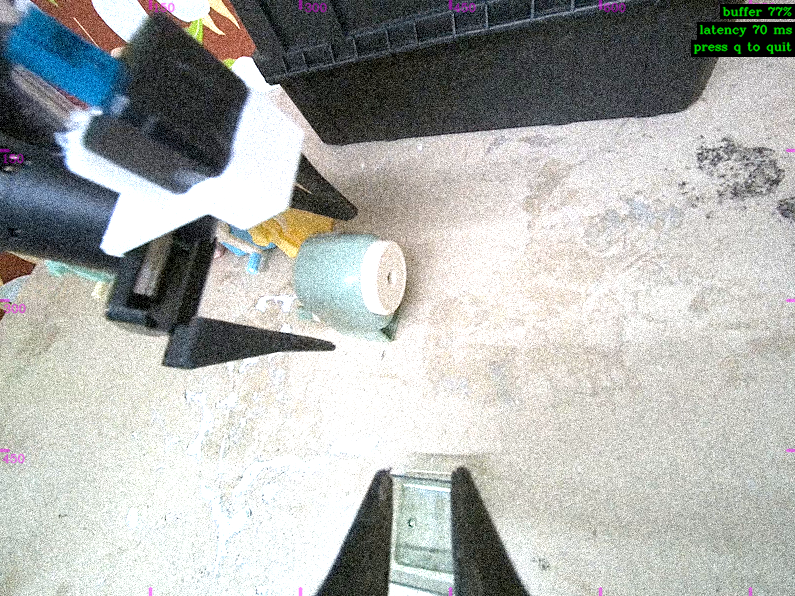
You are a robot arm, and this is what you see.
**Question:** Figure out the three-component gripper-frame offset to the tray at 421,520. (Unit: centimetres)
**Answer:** 0.1 cm right / 12.9 cm down / 7.1 cm forward.

